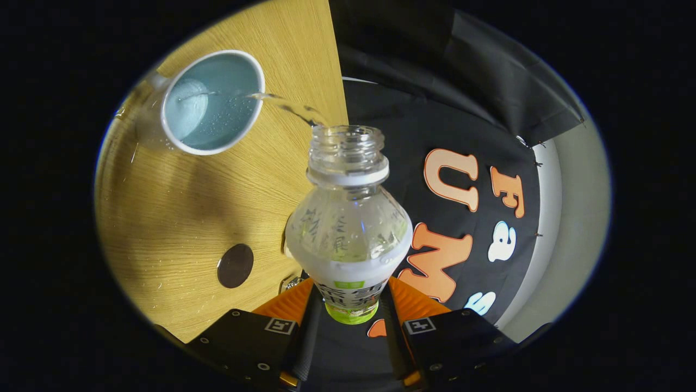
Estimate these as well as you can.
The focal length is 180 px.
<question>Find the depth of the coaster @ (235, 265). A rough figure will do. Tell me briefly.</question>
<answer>Its depth is about 27 centimeters.</answer>
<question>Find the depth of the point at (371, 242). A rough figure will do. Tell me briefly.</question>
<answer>Its depth is about 7 centimeters.</answer>
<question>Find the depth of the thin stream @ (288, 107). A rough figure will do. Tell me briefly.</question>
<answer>Its depth is about 30 centimeters.</answer>
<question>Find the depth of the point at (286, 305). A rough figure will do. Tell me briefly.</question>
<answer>Its depth is about 9 centimeters.</answer>
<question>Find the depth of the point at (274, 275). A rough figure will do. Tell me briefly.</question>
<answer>Its depth is about 44 centimeters.</answer>
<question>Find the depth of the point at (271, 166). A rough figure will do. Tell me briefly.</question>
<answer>Its depth is about 33 centimeters.</answer>
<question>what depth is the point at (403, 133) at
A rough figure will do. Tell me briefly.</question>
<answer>Looks like 79 centimeters.</answer>
